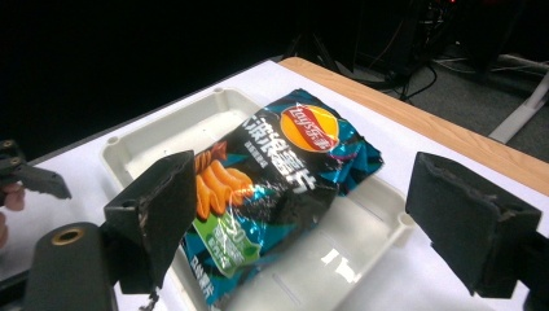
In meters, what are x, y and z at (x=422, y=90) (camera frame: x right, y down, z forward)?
(0.826, -0.362, 1.557)

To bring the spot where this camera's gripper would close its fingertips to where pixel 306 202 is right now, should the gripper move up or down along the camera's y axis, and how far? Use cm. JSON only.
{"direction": "down", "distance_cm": 3.4}

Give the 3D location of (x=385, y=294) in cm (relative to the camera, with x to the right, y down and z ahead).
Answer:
(9.7, 12.1, 24.3)

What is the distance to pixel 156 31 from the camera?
1.09 metres

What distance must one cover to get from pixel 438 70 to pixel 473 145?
156.4 cm

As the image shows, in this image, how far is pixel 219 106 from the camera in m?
0.44

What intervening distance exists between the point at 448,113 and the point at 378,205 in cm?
136.7

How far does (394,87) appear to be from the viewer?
159.2 cm

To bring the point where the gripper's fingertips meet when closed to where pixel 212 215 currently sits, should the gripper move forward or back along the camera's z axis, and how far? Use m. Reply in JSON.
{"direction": "forward", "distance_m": 0.123}

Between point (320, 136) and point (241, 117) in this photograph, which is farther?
point (241, 117)

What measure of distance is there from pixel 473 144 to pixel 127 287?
451 mm

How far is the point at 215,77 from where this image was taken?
1.37 meters

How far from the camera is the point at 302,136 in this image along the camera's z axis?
0.27 m

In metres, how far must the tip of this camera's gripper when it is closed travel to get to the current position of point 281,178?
0.12

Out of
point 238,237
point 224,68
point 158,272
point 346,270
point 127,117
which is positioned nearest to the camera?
point 158,272

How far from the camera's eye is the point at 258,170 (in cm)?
24.3

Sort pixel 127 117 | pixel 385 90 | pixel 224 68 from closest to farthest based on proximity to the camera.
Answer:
pixel 127 117 < pixel 224 68 < pixel 385 90

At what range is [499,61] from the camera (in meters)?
1.63

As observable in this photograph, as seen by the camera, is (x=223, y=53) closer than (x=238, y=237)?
No

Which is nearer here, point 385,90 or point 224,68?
point 224,68

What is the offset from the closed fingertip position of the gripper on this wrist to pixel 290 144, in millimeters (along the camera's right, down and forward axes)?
(6, -16, 144)

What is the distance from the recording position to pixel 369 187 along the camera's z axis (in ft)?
0.96

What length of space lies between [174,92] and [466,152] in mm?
1188

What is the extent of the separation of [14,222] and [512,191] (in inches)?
22.11

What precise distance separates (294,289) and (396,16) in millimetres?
1386

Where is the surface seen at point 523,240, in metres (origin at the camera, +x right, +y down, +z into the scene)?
(0.057, 0.019, 0.064)

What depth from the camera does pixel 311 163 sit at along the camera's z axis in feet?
0.81
